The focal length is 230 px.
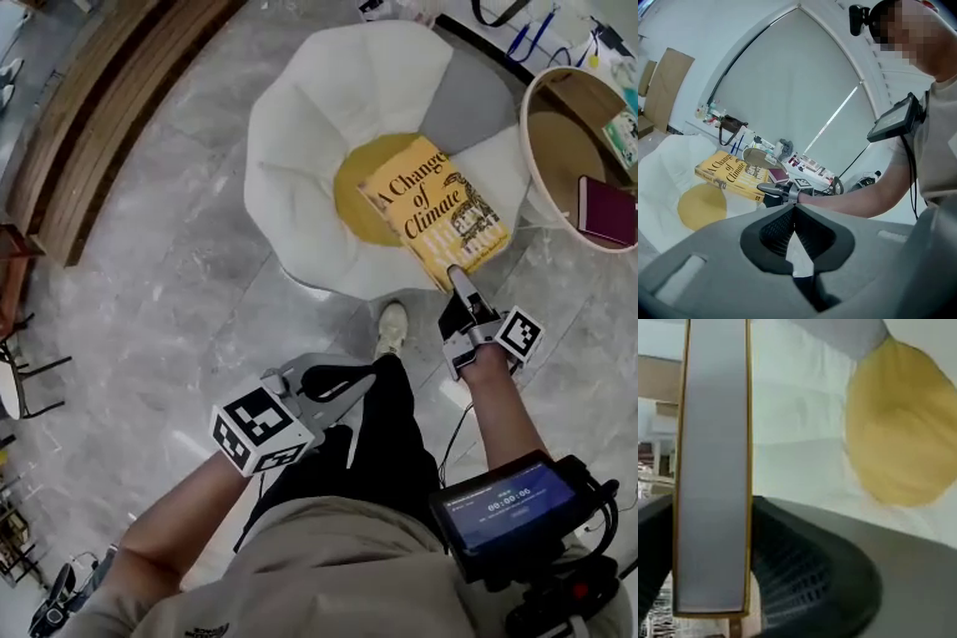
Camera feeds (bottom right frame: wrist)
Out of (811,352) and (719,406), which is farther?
(811,352)

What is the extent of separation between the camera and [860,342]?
0.563 m

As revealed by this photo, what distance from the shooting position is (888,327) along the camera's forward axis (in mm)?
484

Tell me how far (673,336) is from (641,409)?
121.6cm

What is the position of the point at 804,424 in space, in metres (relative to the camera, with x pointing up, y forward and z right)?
(0.166, 0.727, 0.028)

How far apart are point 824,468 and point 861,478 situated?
11.2 cm

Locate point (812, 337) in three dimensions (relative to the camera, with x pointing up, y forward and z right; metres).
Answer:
(0.398, 0.596, 0.067)

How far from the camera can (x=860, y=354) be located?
1.960ft

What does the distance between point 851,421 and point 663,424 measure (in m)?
2.038

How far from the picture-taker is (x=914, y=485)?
0.534 meters

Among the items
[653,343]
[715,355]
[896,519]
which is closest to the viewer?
[715,355]

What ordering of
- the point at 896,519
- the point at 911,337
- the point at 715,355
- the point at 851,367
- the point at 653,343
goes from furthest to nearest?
the point at 653,343 > the point at 851,367 > the point at 896,519 > the point at 911,337 > the point at 715,355

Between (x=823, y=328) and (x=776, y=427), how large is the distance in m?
0.341

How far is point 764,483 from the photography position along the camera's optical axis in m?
0.753

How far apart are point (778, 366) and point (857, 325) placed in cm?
26.9

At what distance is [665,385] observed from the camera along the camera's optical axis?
150.7 centimetres

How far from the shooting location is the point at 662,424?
2.007 metres

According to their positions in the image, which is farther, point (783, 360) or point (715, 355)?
point (783, 360)

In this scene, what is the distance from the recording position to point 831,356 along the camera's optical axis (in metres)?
0.631

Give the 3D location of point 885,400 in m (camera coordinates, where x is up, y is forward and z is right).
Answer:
(0.172, 0.547, 0.221)

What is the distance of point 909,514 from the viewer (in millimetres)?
547

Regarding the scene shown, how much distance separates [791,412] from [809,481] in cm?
22.0

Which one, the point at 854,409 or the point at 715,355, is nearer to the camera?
the point at 715,355
